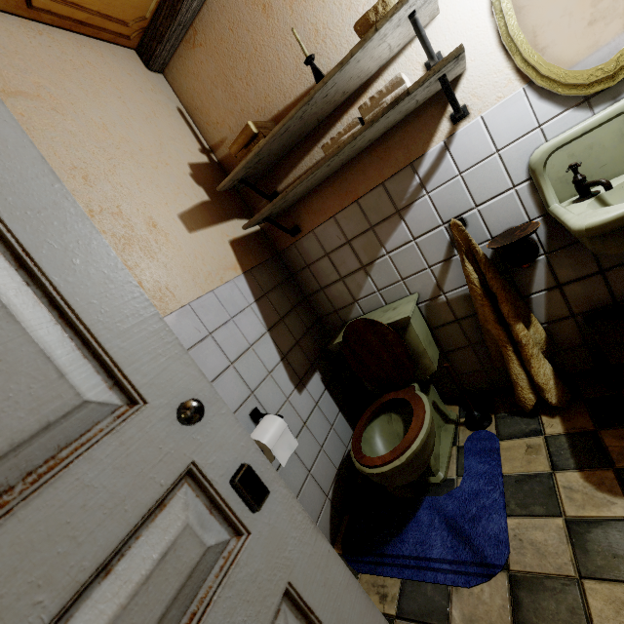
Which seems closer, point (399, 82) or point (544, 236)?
point (399, 82)

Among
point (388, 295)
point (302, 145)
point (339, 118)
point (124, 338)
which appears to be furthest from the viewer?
point (388, 295)

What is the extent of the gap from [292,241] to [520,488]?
5.91 feet

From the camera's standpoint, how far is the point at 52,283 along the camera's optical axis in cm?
57

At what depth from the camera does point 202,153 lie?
2.01 m

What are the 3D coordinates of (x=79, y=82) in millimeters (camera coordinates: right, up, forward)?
(-1127, 1113, 1513)

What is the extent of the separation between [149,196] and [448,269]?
5.43 feet

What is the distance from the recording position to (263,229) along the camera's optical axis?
2176mm

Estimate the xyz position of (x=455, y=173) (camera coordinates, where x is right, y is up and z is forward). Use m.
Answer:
(0.72, 0.70, 1.57)

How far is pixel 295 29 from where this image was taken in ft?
5.22

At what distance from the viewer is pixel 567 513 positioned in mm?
1201

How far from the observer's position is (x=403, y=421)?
178cm

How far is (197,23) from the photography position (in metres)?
1.77

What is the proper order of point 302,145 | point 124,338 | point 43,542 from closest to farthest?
point 43,542 → point 124,338 → point 302,145

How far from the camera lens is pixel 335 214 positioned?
192cm

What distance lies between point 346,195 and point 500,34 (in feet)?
3.02

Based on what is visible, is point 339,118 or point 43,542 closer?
point 43,542

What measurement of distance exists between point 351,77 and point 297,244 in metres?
0.96

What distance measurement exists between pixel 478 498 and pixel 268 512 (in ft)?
3.88

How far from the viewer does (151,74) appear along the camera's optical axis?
1.92 meters

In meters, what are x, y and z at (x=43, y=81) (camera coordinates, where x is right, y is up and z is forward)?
(-1.18, 1.02, 1.38)

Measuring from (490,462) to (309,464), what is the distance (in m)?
0.93
